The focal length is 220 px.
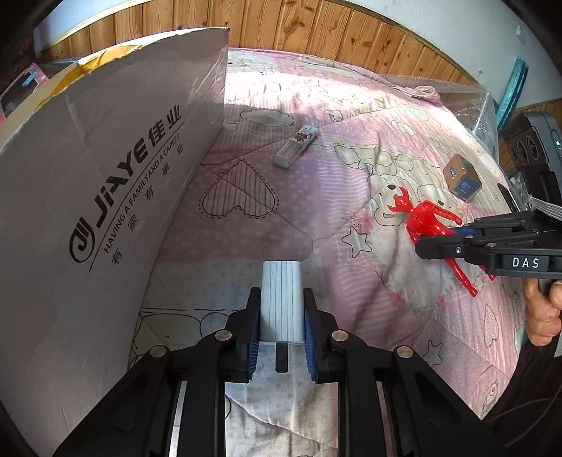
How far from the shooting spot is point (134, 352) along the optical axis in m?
0.101

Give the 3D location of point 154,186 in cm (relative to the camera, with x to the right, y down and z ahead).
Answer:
(-7.6, -3.1, 11.2)

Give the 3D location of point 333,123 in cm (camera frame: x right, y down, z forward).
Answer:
(7.4, -16.0, 26.5)

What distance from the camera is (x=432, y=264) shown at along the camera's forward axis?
0.171 meters

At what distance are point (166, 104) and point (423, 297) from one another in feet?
0.771

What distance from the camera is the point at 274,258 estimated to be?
0.152 m

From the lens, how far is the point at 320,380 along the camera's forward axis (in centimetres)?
6.6

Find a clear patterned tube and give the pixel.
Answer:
[296,146]

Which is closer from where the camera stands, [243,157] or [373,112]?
[243,157]

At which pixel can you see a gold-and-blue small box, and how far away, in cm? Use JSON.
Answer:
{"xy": [461, 178], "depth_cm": 22.4}

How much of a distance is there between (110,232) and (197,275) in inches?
2.72

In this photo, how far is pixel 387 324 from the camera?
136 millimetres

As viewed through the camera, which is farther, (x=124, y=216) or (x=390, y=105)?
(x=390, y=105)

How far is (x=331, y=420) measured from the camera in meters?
0.098

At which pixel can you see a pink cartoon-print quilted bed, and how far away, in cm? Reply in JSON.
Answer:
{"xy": [288, 197], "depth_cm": 18.2}

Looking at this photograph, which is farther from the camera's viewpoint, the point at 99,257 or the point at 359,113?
the point at 359,113

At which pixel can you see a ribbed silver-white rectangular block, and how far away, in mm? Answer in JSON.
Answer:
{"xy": [282, 299], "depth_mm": 100}

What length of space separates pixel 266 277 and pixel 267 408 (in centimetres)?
8.1

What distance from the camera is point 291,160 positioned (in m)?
0.205

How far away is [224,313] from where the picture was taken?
0.416 feet

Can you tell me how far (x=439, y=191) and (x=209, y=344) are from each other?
31.7 centimetres
